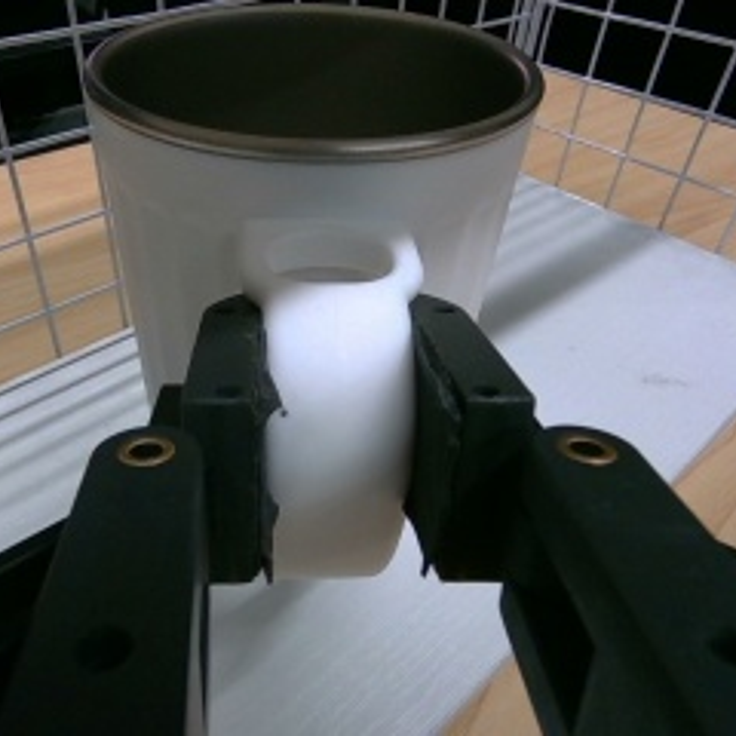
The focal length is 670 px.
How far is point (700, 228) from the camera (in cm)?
31.4
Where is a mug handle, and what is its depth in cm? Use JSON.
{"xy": [332, 345], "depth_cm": 8.5}
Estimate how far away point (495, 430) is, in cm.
7.6
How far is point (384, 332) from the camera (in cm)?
8.7
